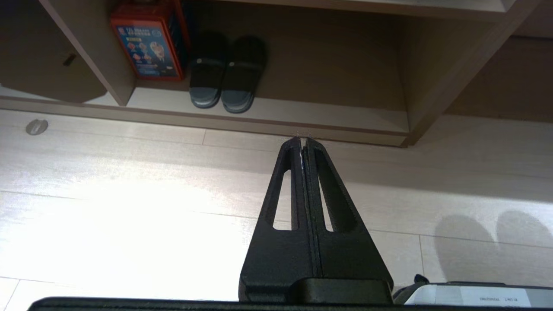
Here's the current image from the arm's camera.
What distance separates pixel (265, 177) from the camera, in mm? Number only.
770
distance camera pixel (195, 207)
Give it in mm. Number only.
727
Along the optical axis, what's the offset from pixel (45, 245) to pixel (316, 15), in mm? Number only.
274
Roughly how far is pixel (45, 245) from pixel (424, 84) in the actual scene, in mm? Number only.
1004
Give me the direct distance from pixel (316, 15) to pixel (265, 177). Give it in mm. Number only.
588
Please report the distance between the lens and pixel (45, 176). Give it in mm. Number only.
755
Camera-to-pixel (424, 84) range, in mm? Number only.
692
